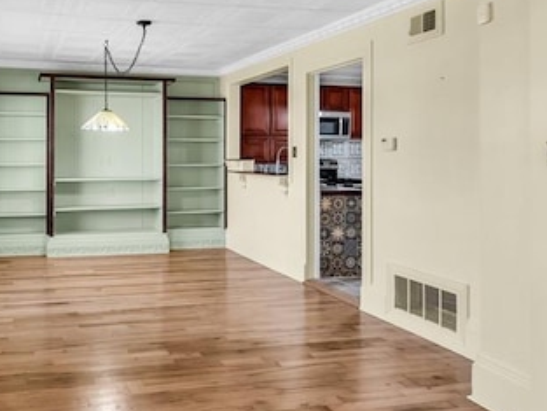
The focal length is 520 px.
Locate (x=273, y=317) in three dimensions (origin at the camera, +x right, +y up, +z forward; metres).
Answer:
(-0.04, -0.92, 4.56)

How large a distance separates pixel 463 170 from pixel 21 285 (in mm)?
4170

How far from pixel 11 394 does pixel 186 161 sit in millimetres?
5172

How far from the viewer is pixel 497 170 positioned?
3.10m

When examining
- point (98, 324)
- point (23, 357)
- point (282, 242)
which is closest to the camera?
point (23, 357)

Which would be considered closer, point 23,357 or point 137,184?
point 23,357

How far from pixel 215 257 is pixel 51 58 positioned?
3.37 metres

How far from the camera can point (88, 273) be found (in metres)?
5.71

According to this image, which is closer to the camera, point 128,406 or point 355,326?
point 128,406

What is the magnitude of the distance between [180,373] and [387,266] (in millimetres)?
2065

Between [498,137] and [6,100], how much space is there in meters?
5.85

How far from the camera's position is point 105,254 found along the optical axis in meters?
6.72

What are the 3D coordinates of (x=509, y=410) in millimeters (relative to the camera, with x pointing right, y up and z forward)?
(1150, -1018, 3063)

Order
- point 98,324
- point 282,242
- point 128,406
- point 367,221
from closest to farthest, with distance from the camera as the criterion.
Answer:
point 128,406 < point 98,324 < point 367,221 < point 282,242

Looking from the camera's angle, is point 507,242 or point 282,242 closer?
point 507,242

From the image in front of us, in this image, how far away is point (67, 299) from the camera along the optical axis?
4.68 metres

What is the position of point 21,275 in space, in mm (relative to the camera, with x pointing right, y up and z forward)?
(-2809, -797, 5474)

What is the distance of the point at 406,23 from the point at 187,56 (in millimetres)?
3042

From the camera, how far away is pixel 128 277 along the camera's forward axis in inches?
223

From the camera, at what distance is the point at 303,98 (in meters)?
5.62

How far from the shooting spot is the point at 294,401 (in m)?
3.06

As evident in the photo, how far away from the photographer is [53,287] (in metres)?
5.07

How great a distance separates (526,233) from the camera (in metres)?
2.82
